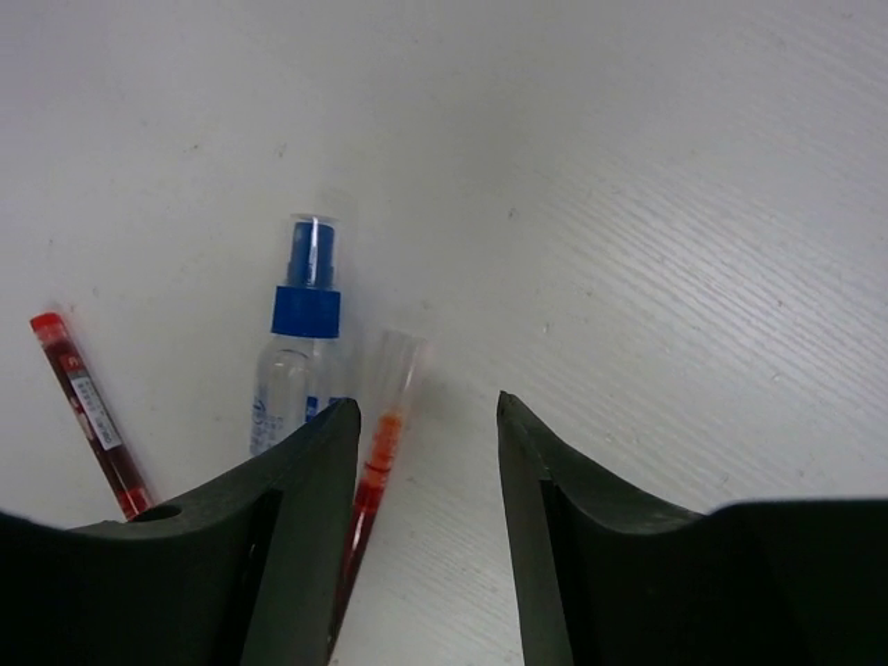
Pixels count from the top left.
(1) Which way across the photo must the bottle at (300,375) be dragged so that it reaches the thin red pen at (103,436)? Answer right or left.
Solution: left
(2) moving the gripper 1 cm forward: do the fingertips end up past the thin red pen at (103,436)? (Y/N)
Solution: N
